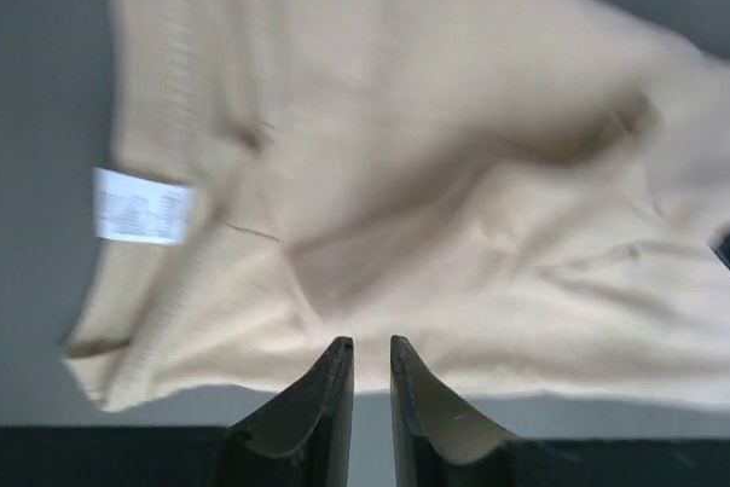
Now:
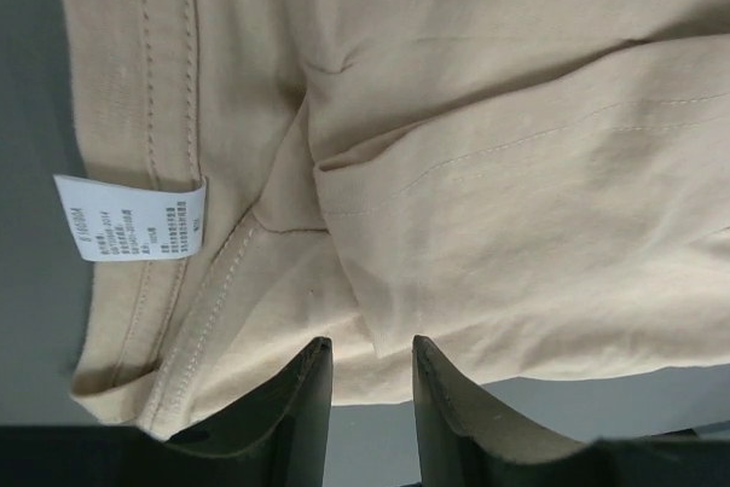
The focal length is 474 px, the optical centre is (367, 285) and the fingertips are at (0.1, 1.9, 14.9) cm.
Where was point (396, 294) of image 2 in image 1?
[327, 295]
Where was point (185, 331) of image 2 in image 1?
[160, 310]
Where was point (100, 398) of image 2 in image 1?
[84, 361]
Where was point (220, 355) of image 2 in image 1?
[185, 333]
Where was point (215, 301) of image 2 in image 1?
[188, 284]
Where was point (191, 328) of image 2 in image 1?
[166, 307]
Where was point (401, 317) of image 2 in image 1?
[330, 316]
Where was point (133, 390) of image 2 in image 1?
[111, 358]
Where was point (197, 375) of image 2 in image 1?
[164, 349]
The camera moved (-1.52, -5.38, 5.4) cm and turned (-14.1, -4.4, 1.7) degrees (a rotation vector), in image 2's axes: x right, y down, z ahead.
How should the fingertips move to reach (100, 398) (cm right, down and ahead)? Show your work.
Match in image 1: (84, 361)
Lens distortion: small
Corrected for the turn = (84, 361) rotated by (14.1, 4.4, -1.7) degrees = (135, 250)
Parallax in y = 250 - 398 = -148 px
Pixels from centre = 250 - 285 = -35 px
Depth = (focal length * move down - pixels from centre * move ahead) / parallax = (474 * (-5.38) - (-35) * 5.4) / (-148) = (-2550.12 - (-189)) / (-148) = -2361.12 / (-148) = 16.0 cm
Right of the camera = (x - centre x) * depth / focal length = (100 - 367) * 16.0 / 474 = -9.0 cm
Down from the camera = (y - centre y) * depth / focal length = (398 - 285) * 16.0 / 474 = 3.8 cm
From the fingertips = (right, down, depth) - fingertips = (-9.0, 3.8, 16.0) - (0.1, 1.9, 14.9) = (-9.1, 1.9, 1.1) cm
Is that point where the fingertips would close? no
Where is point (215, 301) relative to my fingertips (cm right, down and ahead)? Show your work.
Match in image 1: (188, 284)
Lens distortion: small
Corrected for the turn = (188, 284) rotated by (14.1, 4.4, -1.7) degrees = (222, 171)
Parallax in y = 171 - 301 = -130 px
Pixels from centre = 171 - 285 = -114 px
Depth = (focal length * move down - pixels from centre * move ahead) / parallax = (474 * (-5.38) - (-114) * 5.4) / (-130) = (-2550.12 - (-615.6)) / (-130) = -1934.52 / (-130) = 14.9 cm
Right of the camera = (x - centre x) * depth / focal length = (215 - 367) * 14.9 / 474 = -4.8 cm
Down from the camera = (y - centre y) * depth / focal length = (301 - 285) * 14.9 / 474 = 0.5 cm
From the fingertips = (right, down, depth) - fingertips = (-4.8, 0.5, 14.9) - (0.1, 1.9, 14.9) = (-4.9, -1.4, 0.0) cm
Is that point where the fingertips would close? maybe
